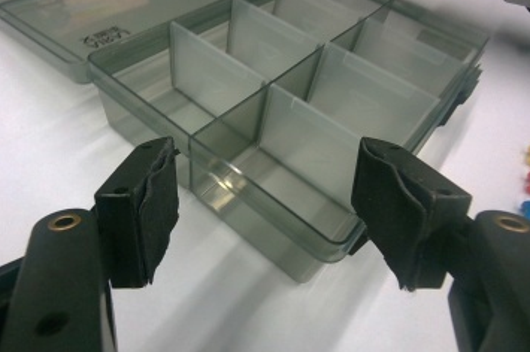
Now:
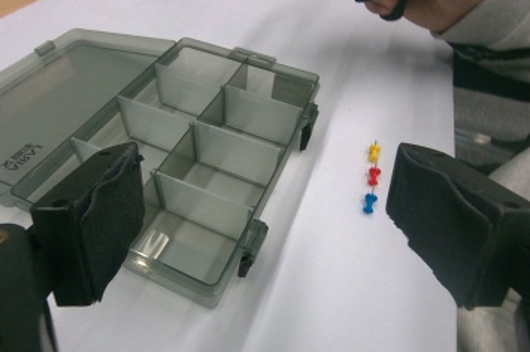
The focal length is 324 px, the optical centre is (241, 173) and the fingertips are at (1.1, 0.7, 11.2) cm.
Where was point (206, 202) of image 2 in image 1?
[324, 141]
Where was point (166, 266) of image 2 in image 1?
[267, 195]
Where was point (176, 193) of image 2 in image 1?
[287, 119]
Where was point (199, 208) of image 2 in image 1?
[308, 149]
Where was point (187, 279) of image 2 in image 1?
[296, 225]
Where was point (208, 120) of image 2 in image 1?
[341, 46]
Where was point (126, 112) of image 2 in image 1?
[236, 22]
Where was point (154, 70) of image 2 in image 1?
out of view
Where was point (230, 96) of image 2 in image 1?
[369, 31]
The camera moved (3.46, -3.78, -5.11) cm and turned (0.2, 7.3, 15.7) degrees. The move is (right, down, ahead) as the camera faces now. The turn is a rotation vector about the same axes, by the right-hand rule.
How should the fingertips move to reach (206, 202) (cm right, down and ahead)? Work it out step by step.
Same point in image 1: (324, 141)
Lens distortion: small
Without the rotation = (324, 141) rotated by (-0.2, -7.3, -15.7) degrees = (270, 128)
Shift in y = 128 - 202 = -74 px
Pixels from centre = 128 - 173 = -45 px
Depth = (focal length × move down - pixels from centre × move ahead) / shift = (324 × (-3.78) - (-45) × (-5.11)) / (-74) = (-1224.72 - 229.95) / (-74) = -1454.67 / (-74) = 19.7 cm
Right of the camera = (x - centre x) × depth / focal length = (206 - 241) × 19.7 / 324 = -2.1 cm
Down from the camera = (y - centre y) × depth / focal length = (202 - 173) × 19.7 / 324 = 1.8 cm
From the fingertips = (right, down, depth) - fingertips = (-2.1, 1.8, 19.7) - (1.1, 0.7, 11.2) = (-3.2, 1.1, 8.5) cm
Would closing now pinch that exact spot? no
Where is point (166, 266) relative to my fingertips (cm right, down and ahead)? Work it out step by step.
Same point in image 1: (267, 195)
Lens distortion: small
Without the rotation = (267, 195) rotated by (-0.2, -7.3, -15.7) degrees = (231, 194)
Shift in y = 194 - 266 = -72 px
Pixels from centre = 194 - 173 = 21 px
Depth = (focal length × move down - pixels from centre × move ahead) / shift = (324 × (-3.78) - 21 × (-5.11)) / (-72) = (-1224.72 - (-107.31)) / (-72) = -1117.41 / (-72) = 15.5 cm
Right of the camera = (x - centre x) × depth / focal length = (166 - 241) × 15.5 / 324 = -3.6 cm
Down from the camera = (y - centre y) × depth / focal length = (266 - 173) × 15.5 / 324 = 4.4 cm
From the fingertips = (right, down, depth) - fingertips = (-3.6, 4.4, 15.5) - (1.1, 0.7, 11.2) = (-4.7, 3.7, 4.3) cm
Would closing now pinch that exact spot? no
